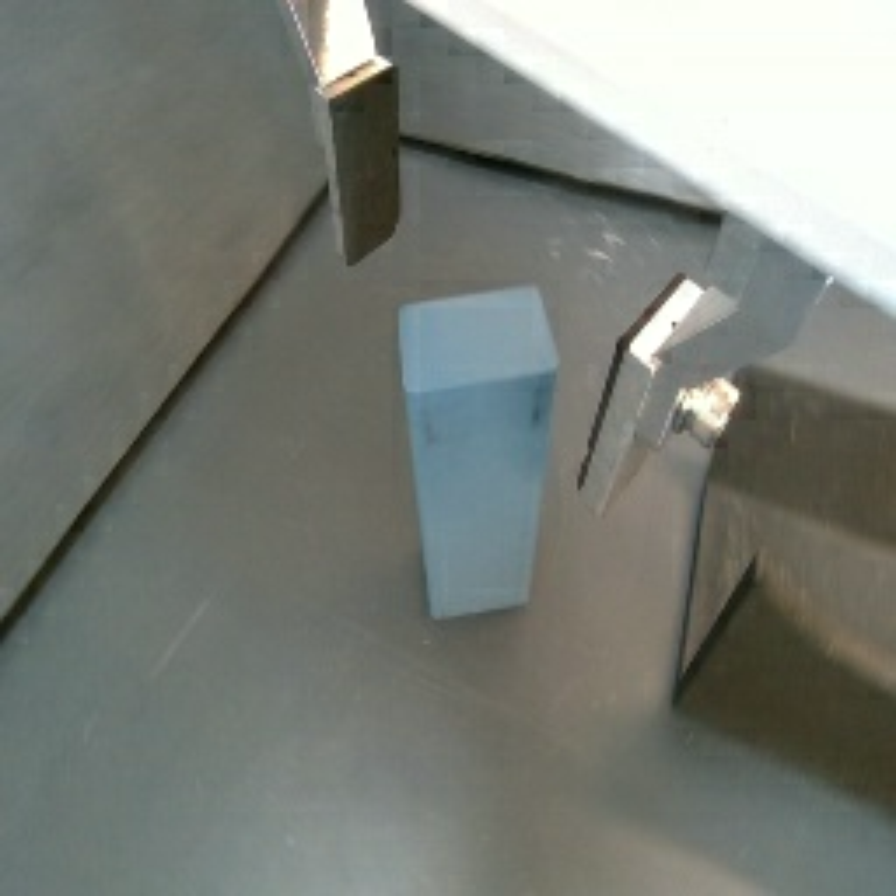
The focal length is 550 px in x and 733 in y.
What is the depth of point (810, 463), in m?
0.219
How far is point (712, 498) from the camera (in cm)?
22.9
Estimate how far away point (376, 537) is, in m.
0.238
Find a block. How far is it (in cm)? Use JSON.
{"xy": [477, 372], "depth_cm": 14.1}
